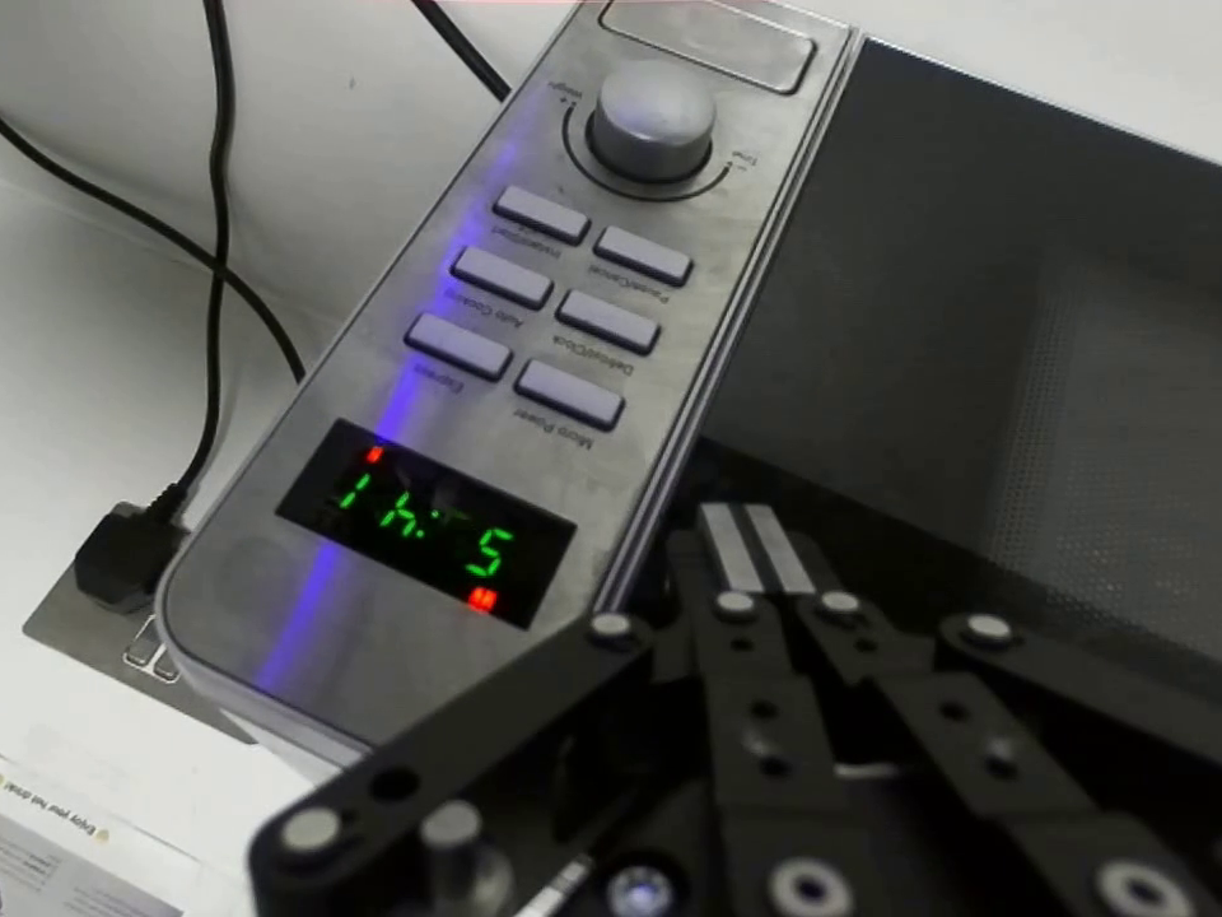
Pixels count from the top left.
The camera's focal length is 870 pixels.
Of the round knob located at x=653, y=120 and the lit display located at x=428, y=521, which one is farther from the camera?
The round knob is the more distant one.
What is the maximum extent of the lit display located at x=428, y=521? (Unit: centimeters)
Approximately 5.5cm.
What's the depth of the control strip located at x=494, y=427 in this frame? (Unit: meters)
About 0.186m from the camera.
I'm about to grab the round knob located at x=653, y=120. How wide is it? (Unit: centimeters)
Roughly 3.0cm.
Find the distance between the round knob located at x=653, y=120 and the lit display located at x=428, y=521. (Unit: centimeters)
~11.7cm
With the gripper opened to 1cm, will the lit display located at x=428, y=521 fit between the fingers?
No
